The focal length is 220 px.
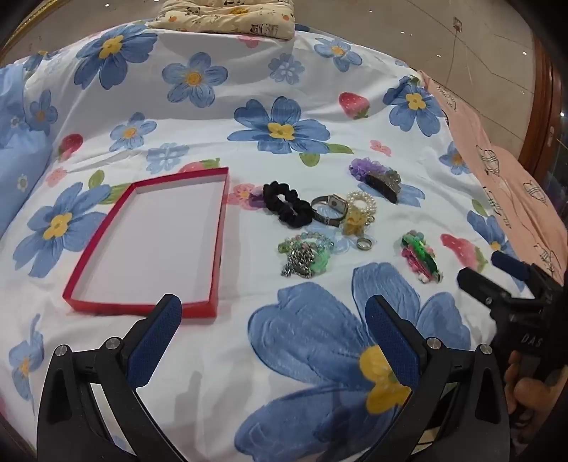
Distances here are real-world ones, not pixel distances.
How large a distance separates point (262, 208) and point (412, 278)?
245mm

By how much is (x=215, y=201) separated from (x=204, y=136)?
0.859 ft

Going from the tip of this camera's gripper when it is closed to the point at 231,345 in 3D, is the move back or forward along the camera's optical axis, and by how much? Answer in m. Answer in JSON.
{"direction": "forward", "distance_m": 0.035}

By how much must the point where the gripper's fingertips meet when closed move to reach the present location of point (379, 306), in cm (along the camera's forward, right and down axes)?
(-3.5, 5.3, 0.1)

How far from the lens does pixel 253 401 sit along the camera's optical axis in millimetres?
133

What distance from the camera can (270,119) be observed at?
0.58 m

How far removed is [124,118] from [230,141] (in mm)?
336

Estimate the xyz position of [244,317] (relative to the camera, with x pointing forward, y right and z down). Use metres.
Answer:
(0.185, -0.026, 0.075)

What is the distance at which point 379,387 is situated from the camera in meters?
0.14

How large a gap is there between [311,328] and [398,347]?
118 mm

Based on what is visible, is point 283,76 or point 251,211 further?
point 283,76

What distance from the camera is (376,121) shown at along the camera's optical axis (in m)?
0.61

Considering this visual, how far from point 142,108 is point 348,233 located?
605 mm

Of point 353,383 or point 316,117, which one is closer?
point 353,383

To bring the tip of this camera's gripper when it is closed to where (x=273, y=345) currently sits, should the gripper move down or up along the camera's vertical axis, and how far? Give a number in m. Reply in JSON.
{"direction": "down", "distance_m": 0.060}

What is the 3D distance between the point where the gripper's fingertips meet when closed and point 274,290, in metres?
0.10

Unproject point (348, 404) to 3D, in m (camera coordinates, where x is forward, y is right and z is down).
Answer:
(0.131, 0.061, 0.140)

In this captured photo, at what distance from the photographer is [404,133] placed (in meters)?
0.59

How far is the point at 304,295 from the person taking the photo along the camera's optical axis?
20.1 cm

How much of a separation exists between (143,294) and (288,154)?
395 millimetres

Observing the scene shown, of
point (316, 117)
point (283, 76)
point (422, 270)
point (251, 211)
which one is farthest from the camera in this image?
point (316, 117)

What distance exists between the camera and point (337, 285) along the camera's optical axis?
0.21m

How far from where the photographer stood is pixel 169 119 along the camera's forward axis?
19.53 inches

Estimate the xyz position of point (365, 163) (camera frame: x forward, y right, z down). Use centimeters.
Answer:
(43.9, 20.4, -15.5)

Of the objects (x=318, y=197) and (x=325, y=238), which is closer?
(x=325, y=238)

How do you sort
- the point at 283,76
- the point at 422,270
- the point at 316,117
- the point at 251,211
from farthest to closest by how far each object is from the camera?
the point at 316,117 → the point at 283,76 → the point at 251,211 → the point at 422,270

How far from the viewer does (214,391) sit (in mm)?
134
